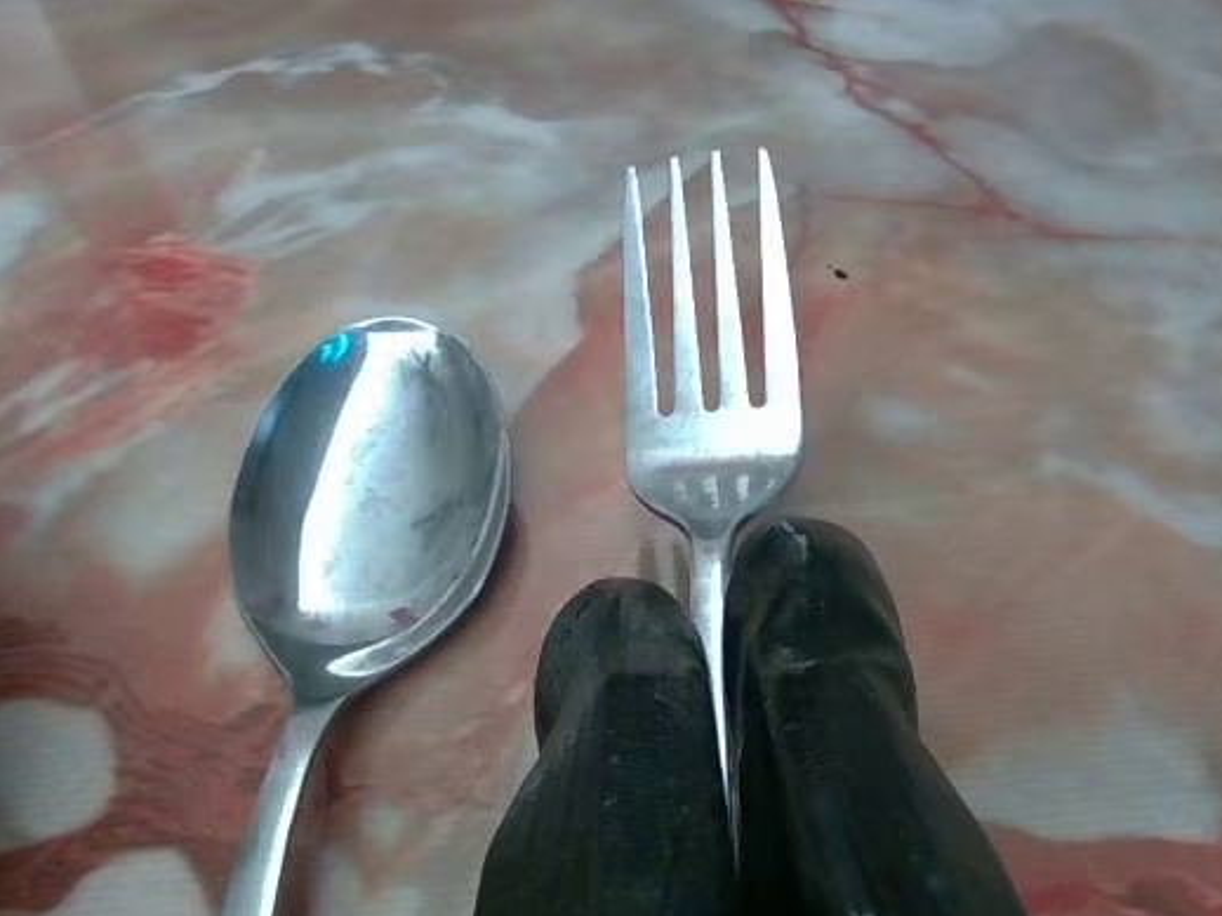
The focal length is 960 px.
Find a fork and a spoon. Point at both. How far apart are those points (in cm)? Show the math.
Fork: pixel (707, 467), depth ≈ 12.6 cm
Spoon: pixel (370, 495), depth ≈ 12.5 cm
Offset in the image plane ≈ 4.4 cm
Depth offset = 12.6 − 12.5 = 0.1 cm
Total distance = √(offset in the image plane² + depth offset²) = √(4.4² + 0.1²) = 4.4 cm
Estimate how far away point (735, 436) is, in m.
0.127
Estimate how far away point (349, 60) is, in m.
0.251
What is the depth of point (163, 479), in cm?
15.4
